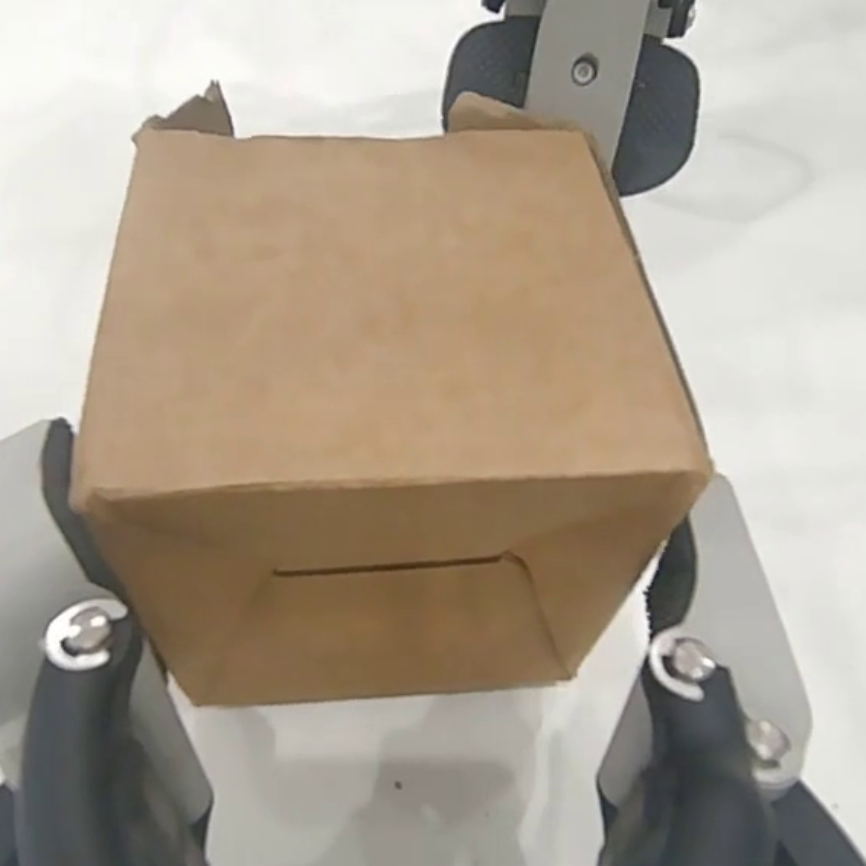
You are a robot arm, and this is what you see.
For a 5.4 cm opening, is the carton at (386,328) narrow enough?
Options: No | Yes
No

